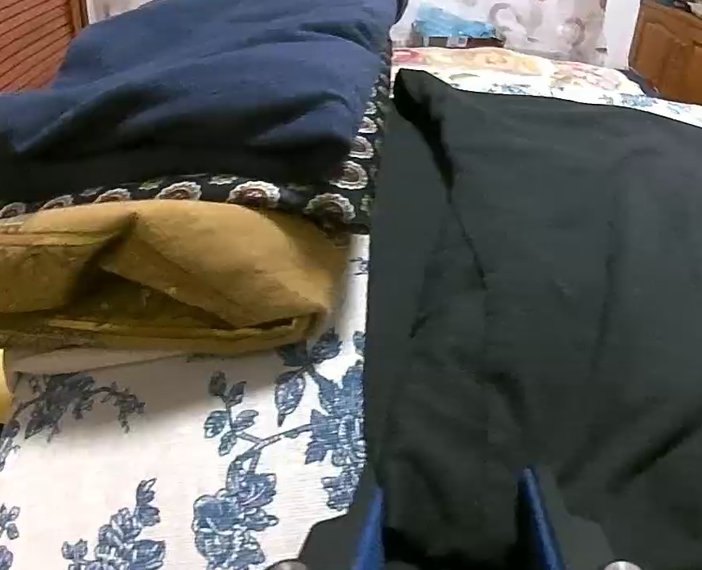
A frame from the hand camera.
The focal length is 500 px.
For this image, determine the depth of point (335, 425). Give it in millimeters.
139 mm

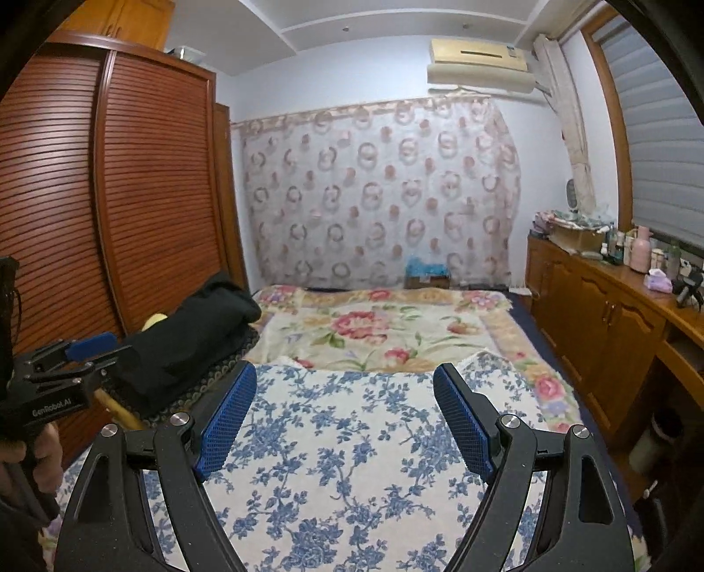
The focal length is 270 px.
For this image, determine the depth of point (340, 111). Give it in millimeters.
1801 mm

